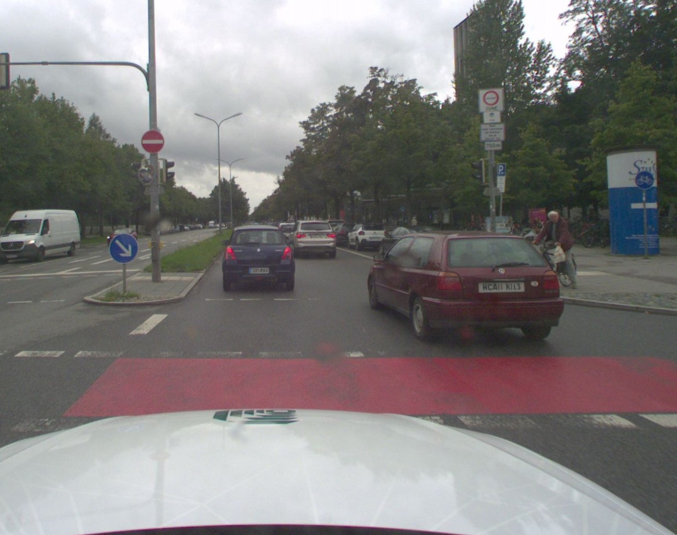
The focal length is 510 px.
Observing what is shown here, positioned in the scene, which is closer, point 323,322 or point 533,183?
point 323,322

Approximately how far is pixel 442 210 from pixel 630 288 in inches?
1276

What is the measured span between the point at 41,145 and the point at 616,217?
3141 cm

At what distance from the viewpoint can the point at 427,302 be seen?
21.8 feet

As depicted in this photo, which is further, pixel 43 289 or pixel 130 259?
pixel 43 289

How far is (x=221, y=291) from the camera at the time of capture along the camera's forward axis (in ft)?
36.6

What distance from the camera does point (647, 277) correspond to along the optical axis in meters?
14.5

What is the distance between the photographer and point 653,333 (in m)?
7.70

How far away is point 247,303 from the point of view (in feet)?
33.7

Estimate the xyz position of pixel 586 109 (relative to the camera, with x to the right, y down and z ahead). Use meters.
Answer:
(17.85, -11.74, 40.38)

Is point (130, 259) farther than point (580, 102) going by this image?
No

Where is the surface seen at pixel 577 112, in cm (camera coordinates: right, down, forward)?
(1733, -1159, 4058)

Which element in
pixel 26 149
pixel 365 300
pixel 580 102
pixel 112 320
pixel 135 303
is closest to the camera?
pixel 112 320

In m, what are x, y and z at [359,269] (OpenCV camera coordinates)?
(0.55, 0.02, 16.98)

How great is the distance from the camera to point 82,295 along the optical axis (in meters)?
10.1

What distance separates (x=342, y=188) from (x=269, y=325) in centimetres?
3394

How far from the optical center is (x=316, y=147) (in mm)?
45356

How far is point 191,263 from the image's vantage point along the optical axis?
1546cm

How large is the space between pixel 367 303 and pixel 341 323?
1.92m

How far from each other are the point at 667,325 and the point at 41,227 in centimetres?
2447

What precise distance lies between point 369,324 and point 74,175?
37907mm

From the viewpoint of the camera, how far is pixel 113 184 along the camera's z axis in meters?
50.7

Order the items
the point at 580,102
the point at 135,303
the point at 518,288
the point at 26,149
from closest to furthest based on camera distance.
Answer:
the point at 518,288, the point at 135,303, the point at 26,149, the point at 580,102
